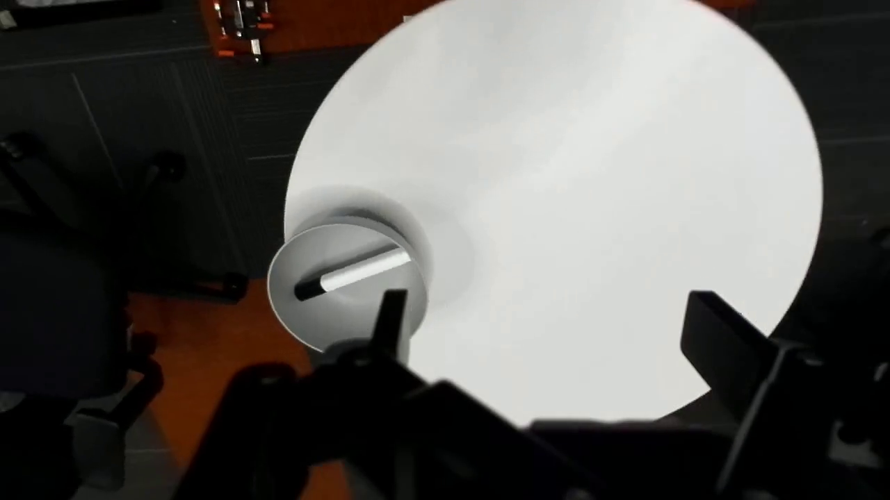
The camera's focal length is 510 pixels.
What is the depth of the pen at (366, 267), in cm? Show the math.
Physical size: about 13.8 cm
Endpoints: (295, 293), (407, 253)
Apparent size = sqrt((407 - 295)^2 + (293 - 253)^2) = 119 px
Distance = focal length * physical size / apparent size = 510 * 13.8 / 119 = 59.1 cm
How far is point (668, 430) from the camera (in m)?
0.096
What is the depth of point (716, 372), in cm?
14.1
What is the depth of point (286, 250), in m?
0.525
